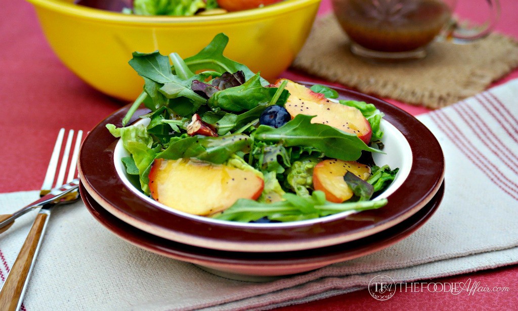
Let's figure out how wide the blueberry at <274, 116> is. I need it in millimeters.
19 millimeters
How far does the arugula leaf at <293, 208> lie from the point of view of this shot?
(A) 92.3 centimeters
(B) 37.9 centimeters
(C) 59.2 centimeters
(B) 37.9 centimeters
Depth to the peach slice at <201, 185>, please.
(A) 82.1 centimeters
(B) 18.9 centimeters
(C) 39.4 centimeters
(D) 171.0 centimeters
(C) 39.4 centimeters
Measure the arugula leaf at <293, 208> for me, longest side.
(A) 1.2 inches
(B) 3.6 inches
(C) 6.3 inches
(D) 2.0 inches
(B) 3.6 inches
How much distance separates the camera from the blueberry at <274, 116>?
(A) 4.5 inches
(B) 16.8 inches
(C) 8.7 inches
(B) 16.8 inches
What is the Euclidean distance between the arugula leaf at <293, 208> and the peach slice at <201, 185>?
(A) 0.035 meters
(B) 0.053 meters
(B) 0.053 meters
